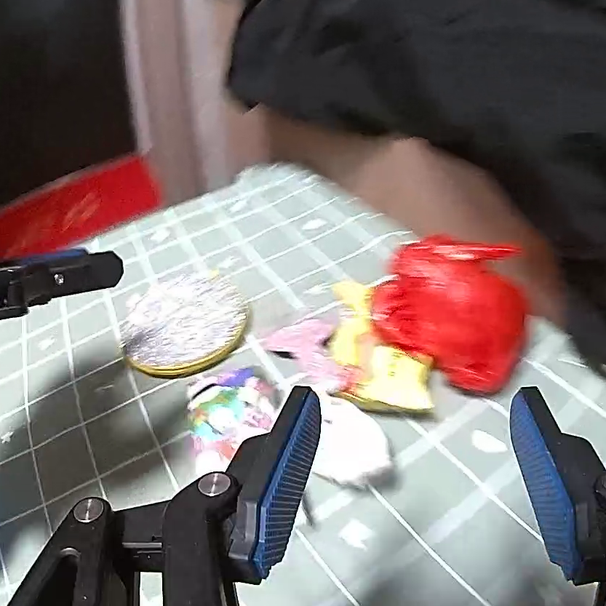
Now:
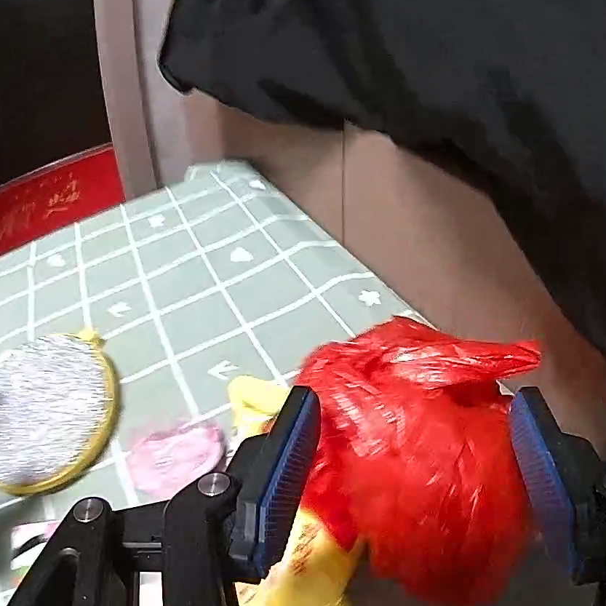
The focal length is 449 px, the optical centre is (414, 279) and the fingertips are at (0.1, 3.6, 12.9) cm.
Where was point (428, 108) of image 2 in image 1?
[449, 124]
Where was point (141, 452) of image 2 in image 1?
[273, 337]
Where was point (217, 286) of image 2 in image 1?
[304, 242]
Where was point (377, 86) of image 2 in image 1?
[415, 109]
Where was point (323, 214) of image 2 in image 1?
[372, 192]
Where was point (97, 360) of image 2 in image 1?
[228, 287]
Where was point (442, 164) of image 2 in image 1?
[460, 154]
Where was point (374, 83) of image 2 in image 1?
[412, 107]
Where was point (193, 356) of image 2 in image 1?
[297, 282]
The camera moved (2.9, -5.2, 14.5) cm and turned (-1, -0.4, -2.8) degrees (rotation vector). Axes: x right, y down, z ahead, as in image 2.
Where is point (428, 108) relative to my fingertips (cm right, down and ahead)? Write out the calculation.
Same point in image 1: (449, 124)
Lens distortion: too large to triangulate
Depth ≈ 14.9 cm
Right of the camera ≈ 0.5 cm
Down from the camera ≈ -6.0 cm
From the fingertips = (right, down, depth) − fingertips = (0.5, -6.0, 14.9) − (0.1, 3.6, 12.9) = (0.4, -9.6, 2.0) cm
Would the fingertips close on that exact spot? no
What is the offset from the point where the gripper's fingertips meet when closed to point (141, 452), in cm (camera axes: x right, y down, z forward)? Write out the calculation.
Same point in image 1: (273, 337)
Lens distortion: too large to triangulate
Depth ≈ 17.9 cm
Right of the camera ≈ -13.4 cm
Down from the camera ≈ 8.5 cm
From the fingertips = (right, down, depth) − fingertips = (-13.4, 8.5, 17.9) − (0.1, 3.6, 12.9) = (-13.5, 4.9, 5.0) cm
Would the fingertips close on that exact spot? no
